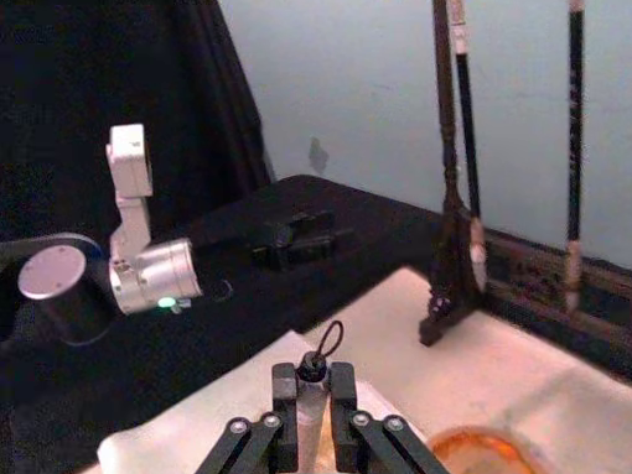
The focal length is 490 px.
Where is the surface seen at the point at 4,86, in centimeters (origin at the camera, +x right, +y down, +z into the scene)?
(-52.0, -25.3, 77.4)

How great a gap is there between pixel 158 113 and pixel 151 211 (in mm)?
200

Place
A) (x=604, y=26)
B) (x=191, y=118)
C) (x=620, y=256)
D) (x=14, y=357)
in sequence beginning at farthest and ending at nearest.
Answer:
(x=191, y=118) > (x=14, y=357) > (x=620, y=256) > (x=604, y=26)

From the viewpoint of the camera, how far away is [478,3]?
1.703ft

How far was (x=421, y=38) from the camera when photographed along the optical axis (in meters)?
0.60

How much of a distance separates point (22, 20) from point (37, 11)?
0.095 feet

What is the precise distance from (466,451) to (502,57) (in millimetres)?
396

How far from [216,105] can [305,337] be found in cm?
63.5

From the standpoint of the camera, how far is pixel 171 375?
1.769ft

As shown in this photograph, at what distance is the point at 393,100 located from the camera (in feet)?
2.28

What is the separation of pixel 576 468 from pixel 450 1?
0.34 metres

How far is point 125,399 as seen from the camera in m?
0.52

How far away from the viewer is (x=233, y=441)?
129 millimetres

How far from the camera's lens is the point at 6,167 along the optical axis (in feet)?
2.64

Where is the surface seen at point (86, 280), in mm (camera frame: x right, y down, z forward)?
(-199, 38, 413)

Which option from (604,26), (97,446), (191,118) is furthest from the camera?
(191,118)

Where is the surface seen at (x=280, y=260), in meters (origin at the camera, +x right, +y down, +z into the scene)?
(-0.032, 0.021, 0.431)

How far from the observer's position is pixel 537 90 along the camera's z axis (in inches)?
20.30

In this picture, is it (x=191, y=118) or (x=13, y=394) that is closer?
(x=13, y=394)

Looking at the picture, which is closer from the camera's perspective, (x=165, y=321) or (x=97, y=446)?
(x=97, y=446)

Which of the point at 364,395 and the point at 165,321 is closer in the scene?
the point at 364,395

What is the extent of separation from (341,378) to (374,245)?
0.53m

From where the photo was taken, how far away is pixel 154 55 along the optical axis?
919 mm
